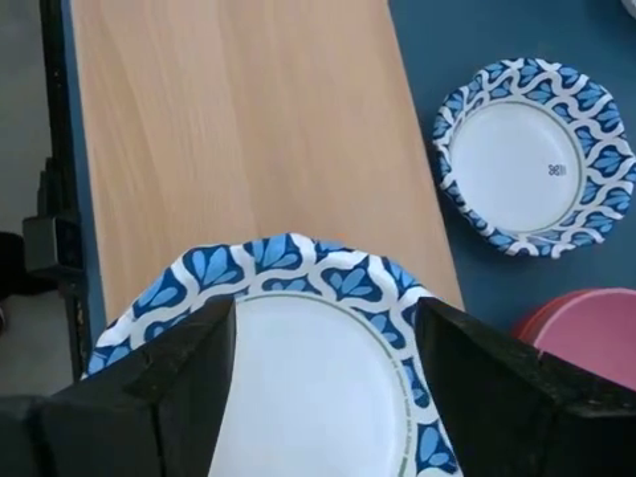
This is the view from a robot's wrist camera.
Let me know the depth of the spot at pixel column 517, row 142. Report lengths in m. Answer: 0.432 m
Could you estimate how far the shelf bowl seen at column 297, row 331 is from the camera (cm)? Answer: 21.9 cm
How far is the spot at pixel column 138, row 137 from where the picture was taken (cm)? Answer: 24.5 cm
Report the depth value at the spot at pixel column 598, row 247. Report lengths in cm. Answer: 42.0 cm
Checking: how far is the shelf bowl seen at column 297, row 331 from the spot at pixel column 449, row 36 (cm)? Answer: 37.5 cm
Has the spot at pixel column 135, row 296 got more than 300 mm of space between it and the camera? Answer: no
